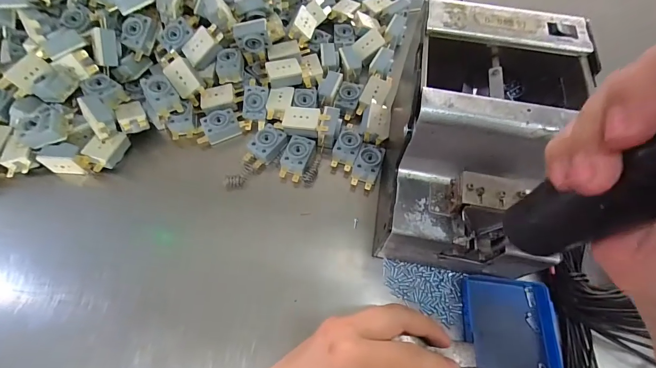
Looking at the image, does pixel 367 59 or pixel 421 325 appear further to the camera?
pixel 367 59

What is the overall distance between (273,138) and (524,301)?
0.931ft

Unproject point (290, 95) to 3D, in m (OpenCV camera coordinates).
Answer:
(-0.043, -0.101, 0.370)

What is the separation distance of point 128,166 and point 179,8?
19.1cm

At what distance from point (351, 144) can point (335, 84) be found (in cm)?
7.9

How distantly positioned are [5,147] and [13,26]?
6.57 inches

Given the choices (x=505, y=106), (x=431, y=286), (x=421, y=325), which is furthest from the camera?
(x=431, y=286)

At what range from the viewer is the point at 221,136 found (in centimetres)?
35.8

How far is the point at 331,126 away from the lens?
34.9 centimetres

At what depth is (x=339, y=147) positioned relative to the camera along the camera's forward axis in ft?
1.121

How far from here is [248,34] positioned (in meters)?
0.356

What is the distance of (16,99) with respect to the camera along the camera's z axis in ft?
1.131

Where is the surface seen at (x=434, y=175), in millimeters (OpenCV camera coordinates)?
(85, -7, 257)

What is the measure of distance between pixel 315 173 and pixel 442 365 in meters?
0.204

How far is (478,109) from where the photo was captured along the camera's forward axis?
20.5cm

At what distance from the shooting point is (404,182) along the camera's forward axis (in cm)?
25.5

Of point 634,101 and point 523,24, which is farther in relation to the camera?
point 523,24

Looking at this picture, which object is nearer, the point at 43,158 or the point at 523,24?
the point at 523,24

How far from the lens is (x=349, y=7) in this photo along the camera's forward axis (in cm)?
43.7

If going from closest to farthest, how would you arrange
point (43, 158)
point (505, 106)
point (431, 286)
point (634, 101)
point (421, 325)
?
point (634, 101) < point (505, 106) < point (421, 325) < point (431, 286) < point (43, 158)

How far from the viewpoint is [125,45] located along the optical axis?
35.9 centimetres

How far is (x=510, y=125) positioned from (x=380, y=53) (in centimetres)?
23.4

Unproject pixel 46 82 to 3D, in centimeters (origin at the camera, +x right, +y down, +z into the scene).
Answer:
(-28.8, -10.4, 33.1)
